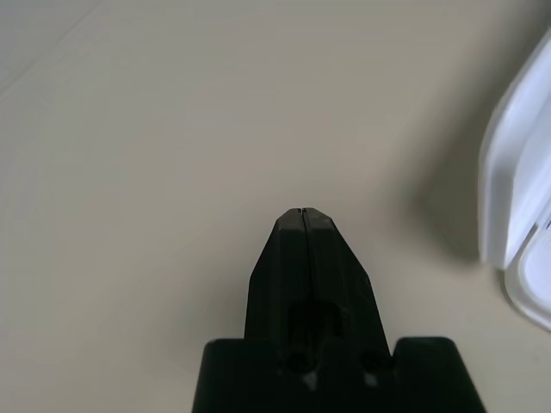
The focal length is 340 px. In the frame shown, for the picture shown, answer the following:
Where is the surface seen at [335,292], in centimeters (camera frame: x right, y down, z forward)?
(1.3, 1.9, 7.5)

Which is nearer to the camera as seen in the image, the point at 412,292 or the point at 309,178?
the point at 412,292

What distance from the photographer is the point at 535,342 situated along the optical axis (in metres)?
0.139

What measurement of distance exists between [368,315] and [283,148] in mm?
149

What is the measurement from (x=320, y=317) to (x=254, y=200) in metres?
0.129

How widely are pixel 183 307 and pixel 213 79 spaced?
0.161 meters

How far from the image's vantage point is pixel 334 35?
0.238 metres

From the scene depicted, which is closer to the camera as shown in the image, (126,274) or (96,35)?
(126,274)

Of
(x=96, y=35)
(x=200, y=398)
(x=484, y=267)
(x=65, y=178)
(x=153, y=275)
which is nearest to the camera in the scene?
(x=200, y=398)

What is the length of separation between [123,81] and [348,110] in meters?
0.181

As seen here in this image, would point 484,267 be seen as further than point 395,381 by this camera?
Yes

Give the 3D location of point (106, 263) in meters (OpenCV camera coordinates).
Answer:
(-0.101, 0.032, 0.200)

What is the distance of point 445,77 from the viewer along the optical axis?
202mm

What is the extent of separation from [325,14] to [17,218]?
0.859 ft

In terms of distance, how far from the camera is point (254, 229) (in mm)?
188

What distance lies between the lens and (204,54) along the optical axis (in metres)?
0.260

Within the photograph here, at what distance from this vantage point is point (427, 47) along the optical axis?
215mm

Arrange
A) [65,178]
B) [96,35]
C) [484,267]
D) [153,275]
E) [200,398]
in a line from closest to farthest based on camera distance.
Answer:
[200,398] → [484,267] → [153,275] → [65,178] → [96,35]

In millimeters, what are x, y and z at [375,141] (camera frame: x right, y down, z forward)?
(57, -39, 194)

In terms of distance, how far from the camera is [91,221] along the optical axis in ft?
0.707

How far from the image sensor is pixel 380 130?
19.6 cm

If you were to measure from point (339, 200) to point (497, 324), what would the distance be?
3.54 inches

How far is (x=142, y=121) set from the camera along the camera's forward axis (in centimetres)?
24.3
